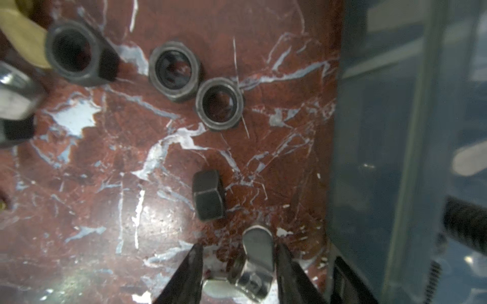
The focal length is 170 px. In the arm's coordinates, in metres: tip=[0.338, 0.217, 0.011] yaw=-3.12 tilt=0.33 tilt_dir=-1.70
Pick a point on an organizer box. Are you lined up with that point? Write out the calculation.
Organizer box: at (369, 157)
Spot straight below the gripper: (239, 250)
Error right in the picture: about 0.047 m
Error up in the picture: about 0.053 m
Picture right, in the arm's axes = (cos(yaw), sin(yaw)) = (cos(-3.12), sin(-3.12)) = (-1.000, -0.022)
Picture up, in the arm's axes = (-sin(yaw), cos(yaw)) = (0.022, -1.000)
Move = error right * picture right + error up * picture up = 0.047 * (-1.000, -0.022) + 0.053 * (0.022, -1.000) = (-0.046, -0.054) m
New position = tip + move = (0.338, 0.217) + (-0.046, -0.054) = (0.292, 0.163) m
Distance to move = sqrt((-0.046)^2 + (-0.054)^2) = 0.071 m
Lined up (within 0.02 m)? 0.071 >= 0.02, so no
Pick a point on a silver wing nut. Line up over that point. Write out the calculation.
Silver wing nut: at (257, 250)
Spot straight below the gripper: (239, 250)
Error right in the picture: about 0.009 m
Error up in the picture: about 0.005 m
Picture right, in the arm's axes = (cos(yaw), sin(yaw)) = (cos(-3.12), sin(-3.12)) = (-1.000, -0.022)
Picture up, in the arm's axes = (-sin(yaw), cos(yaw)) = (0.022, -1.000)
Move = error right * picture right + error up * picture up = 0.009 * (-1.000, -0.022) + 0.005 * (0.022, -1.000) = (-0.009, -0.005) m
New position = tip + move = (0.338, 0.217) + (-0.009, -0.005) = (0.329, 0.212) m
Distance to move = sqrt((-0.009)^2 + (-0.005)^2) = 0.010 m
Lined up already (within 0.02 m)? 0.010 < 0.02, so yes
